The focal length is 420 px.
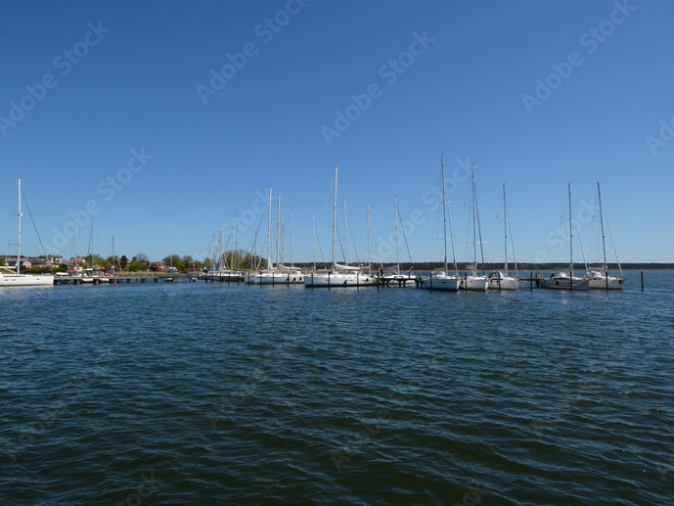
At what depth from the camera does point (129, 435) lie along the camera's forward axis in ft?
36.4

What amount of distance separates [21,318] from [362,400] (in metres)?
34.7

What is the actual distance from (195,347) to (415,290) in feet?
199

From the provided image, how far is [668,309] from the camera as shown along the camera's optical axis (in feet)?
147

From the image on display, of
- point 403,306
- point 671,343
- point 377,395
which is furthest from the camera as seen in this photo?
point 403,306

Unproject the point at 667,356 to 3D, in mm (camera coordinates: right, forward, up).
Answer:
(15979, 21642, -5079)

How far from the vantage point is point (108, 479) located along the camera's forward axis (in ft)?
28.9

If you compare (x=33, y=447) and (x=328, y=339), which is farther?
(x=328, y=339)

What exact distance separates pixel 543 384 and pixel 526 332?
44.4 feet

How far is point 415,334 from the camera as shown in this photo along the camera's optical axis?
28.2 metres

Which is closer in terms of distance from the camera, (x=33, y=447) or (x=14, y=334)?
(x=33, y=447)

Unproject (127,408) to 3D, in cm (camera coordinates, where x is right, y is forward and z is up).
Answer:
(-671, 1306, -499)

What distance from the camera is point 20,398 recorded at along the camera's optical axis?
44.9 feet

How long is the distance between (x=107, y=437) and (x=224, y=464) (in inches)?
146

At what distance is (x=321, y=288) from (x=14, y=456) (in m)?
67.9

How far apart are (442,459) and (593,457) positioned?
11.6ft

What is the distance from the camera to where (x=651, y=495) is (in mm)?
8836

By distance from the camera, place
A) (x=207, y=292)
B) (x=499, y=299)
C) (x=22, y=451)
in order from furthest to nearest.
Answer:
(x=207, y=292) → (x=499, y=299) → (x=22, y=451)

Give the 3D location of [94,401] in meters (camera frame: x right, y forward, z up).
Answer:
(-8.12, 13.58, -5.00)

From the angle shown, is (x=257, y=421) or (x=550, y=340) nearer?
(x=257, y=421)

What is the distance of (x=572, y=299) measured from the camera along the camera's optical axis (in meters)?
56.6

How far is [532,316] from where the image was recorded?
125 feet

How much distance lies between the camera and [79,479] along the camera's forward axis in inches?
346
